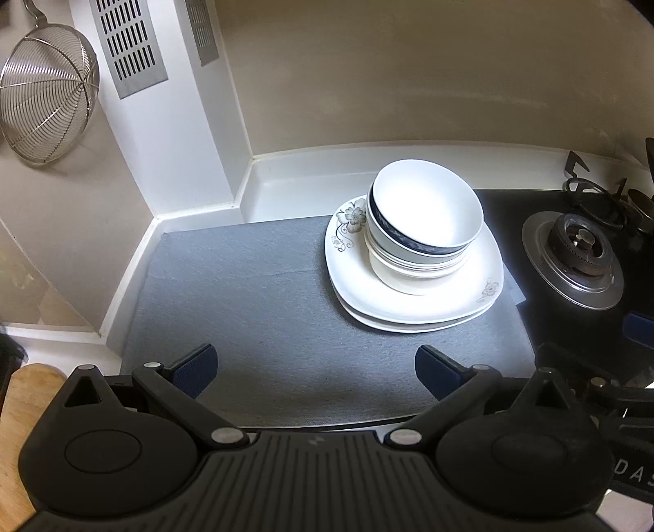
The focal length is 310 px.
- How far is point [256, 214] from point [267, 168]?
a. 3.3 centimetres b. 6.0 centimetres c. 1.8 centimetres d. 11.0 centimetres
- d
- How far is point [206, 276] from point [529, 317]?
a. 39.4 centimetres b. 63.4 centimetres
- a
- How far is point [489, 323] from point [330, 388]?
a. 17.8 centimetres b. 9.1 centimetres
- a
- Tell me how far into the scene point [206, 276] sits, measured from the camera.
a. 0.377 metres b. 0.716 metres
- a
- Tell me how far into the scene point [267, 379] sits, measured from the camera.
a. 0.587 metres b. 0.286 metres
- b
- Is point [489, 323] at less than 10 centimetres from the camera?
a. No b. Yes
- a
